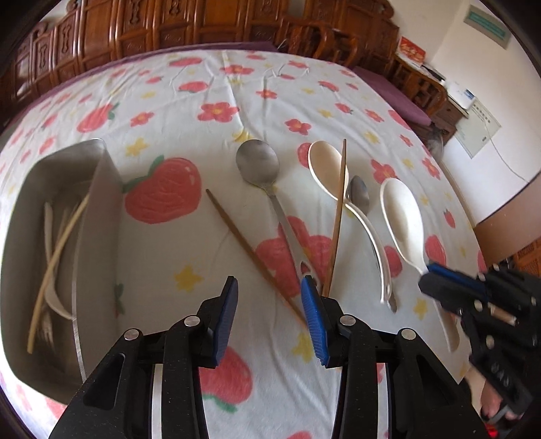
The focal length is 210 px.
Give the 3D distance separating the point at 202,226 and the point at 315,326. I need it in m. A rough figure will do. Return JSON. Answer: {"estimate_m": 0.12}
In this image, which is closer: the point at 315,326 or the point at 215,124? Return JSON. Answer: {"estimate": "point at 315,326"}
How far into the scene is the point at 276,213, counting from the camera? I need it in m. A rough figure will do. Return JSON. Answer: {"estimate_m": 0.18}
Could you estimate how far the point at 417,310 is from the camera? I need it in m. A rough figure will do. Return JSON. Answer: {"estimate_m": 0.17}
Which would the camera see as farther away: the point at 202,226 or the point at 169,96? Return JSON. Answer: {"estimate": "point at 169,96"}
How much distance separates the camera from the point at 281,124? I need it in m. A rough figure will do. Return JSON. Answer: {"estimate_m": 0.25}
